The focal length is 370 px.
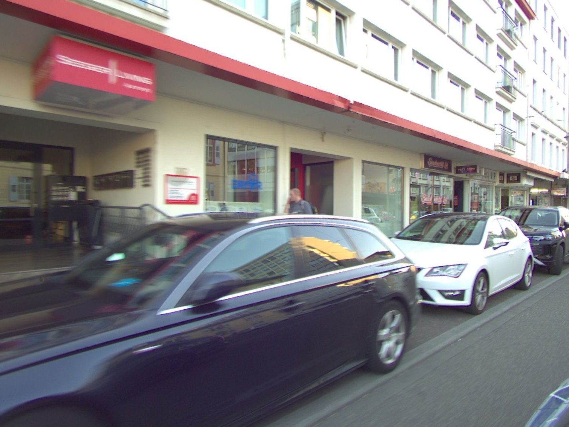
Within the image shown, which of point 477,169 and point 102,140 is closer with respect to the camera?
point 102,140

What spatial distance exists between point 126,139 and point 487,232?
6.73m

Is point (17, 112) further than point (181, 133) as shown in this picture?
No

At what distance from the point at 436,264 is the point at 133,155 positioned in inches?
220

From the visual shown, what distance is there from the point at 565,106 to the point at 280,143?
32.2 m

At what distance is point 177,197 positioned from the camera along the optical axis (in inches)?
262

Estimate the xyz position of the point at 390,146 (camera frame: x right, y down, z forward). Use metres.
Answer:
(3.32, -2.03, 12.04)

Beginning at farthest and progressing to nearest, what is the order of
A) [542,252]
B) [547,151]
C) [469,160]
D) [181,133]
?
1. [547,151]
2. [469,160]
3. [542,252]
4. [181,133]

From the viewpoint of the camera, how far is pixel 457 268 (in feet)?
18.4

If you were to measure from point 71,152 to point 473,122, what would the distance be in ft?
52.4

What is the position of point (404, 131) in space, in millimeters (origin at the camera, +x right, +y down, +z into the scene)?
(3163, -2113, 10151)

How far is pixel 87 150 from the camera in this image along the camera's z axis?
8.85 m

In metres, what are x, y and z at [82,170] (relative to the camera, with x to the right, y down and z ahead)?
(-4.92, -1.00, 8.78)

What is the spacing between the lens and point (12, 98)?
4.85 meters

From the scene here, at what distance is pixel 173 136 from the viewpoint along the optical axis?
660 cm

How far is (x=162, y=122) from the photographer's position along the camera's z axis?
6.44 m

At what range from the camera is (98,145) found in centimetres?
841

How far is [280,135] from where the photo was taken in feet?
27.9

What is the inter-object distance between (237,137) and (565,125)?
3332 cm

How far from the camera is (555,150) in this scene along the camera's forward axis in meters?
28.9

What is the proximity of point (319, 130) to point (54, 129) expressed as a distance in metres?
6.32

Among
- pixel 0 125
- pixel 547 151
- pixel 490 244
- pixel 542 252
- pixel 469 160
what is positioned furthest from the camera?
pixel 547 151

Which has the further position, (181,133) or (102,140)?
(102,140)
